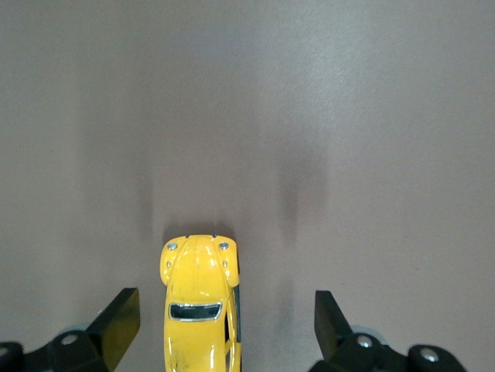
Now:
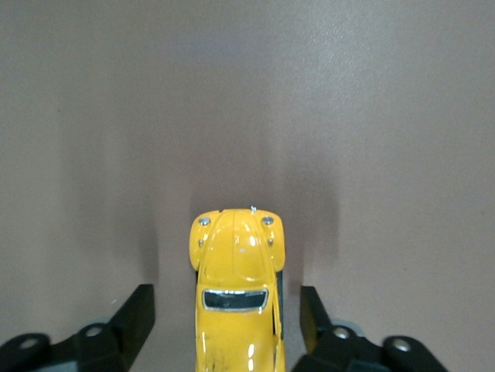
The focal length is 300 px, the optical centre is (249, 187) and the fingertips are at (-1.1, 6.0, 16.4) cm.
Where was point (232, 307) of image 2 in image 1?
[192, 317]
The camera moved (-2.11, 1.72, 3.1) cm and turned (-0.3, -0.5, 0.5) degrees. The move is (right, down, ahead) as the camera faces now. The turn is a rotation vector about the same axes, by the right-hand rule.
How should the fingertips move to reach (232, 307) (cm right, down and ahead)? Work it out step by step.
In image 1: (192, 317)
Lens distortion: small
Corrected for the turn = (192, 317) rotated by (0.3, 0.5, -0.5) degrees = (196, 315)
Disparity in x = 196 − 232 = -36 px
Pixels from centre = 196 − 249 = -53 px
Depth = (focal length × move right − pixels from centre × move ahead) ÷ disparity = (300 × (-2.11) − (-53) × 3.1) ÷ (-36) = (-633 − (-164.3)) ÷ (-36) = -468.7 ÷ (-36) = 13.0 cm
Right of the camera = (x − centre x) × depth ÷ focal length = (232 − 249) × 13.0 ÷ 300 = -0.7 cm
Down from the camera = (y − centre y) × depth ÷ focal length = (307 − 187) × 13.0 ÷ 300 = 5.2 cm
Offset = (right, down, depth) − fingertips = (-0.7, 5.2, 13.0) − (-1.1, 6.0, 16.4) = (0.4, -0.8, -3.4) cm
Between the fingers? maybe
